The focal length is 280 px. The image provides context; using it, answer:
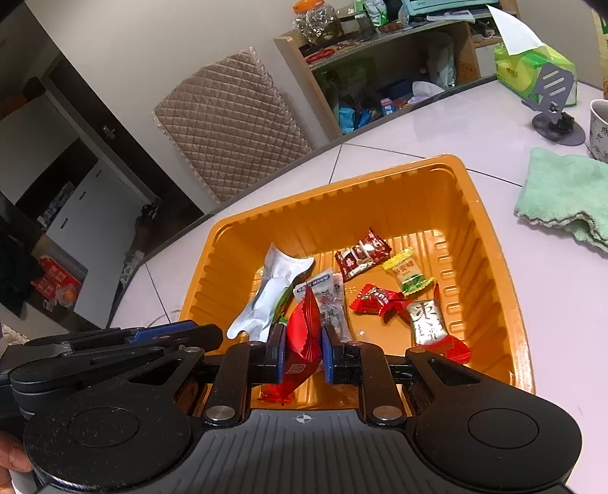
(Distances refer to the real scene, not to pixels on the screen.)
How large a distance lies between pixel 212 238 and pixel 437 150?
30.7 cm

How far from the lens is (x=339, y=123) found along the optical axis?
88.2cm

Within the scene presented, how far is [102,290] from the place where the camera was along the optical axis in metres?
1.895

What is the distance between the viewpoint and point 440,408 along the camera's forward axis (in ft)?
0.181

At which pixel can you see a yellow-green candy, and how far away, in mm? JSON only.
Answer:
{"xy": [409, 272], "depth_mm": 234}

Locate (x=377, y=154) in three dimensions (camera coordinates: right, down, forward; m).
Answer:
(0.105, -0.155, 0.376)

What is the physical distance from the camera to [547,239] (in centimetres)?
19.3

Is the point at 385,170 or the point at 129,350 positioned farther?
the point at 385,170

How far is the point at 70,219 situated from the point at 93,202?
0.370 m

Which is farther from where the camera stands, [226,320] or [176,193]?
[176,193]

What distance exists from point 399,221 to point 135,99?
1.246 m

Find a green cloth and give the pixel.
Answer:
[566,193]

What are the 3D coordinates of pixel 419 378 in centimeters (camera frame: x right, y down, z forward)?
(3.4, 3.4, 7.4)

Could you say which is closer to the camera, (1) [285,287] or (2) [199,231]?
(1) [285,287]

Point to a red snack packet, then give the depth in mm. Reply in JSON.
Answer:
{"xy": [301, 334], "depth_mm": 128}

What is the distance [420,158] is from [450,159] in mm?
132

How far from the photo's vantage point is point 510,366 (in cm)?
11.5

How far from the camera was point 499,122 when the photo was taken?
30.3 cm

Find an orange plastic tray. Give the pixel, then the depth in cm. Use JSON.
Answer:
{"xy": [490, 227], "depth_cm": 16.3}

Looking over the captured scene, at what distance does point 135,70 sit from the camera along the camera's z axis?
826 millimetres

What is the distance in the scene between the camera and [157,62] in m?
0.833
